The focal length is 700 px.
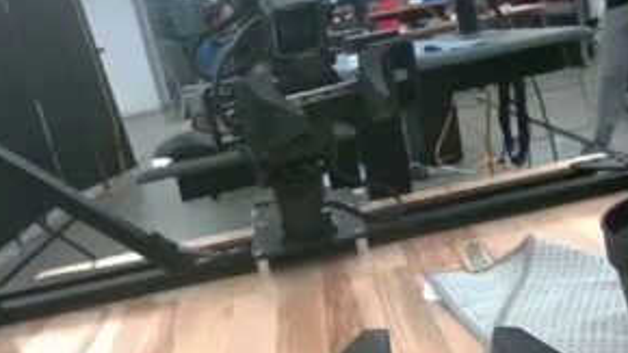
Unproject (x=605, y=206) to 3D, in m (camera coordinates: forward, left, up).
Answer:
(0.723, -0.310, -0.032)

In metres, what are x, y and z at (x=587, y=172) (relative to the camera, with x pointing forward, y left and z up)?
(0.801, -0.321, 0.005)

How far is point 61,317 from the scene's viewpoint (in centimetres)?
75.1

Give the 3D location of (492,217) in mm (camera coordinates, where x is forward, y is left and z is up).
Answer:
(757, -197, -46)

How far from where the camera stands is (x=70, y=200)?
73.8 centimetres

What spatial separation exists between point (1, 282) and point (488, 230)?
0.54 meters

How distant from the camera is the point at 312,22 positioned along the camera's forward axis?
0.62 meters

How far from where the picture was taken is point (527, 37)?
47.34 inches

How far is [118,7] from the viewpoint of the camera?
5.05 metres

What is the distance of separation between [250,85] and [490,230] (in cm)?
30.3

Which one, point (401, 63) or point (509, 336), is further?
point (401, 63)

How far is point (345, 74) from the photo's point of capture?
62.0cm

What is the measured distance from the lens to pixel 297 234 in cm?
76.8

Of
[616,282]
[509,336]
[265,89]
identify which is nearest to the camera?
[509,336]

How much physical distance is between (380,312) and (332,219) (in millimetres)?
212

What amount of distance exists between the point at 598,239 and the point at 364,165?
1.728 ft

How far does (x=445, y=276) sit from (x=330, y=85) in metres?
0.20

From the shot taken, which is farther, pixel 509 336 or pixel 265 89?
pixel 265 89

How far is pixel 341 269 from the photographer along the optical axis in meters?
0.71

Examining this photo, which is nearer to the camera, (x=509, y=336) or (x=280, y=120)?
(x=509, y=336)

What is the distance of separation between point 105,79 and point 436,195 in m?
4.57

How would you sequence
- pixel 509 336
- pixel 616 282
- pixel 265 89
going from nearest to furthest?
1. pixel 509 336
2. pixel 616 282
3. pixel 265 89

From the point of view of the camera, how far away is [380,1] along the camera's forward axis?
121.4 centimetres
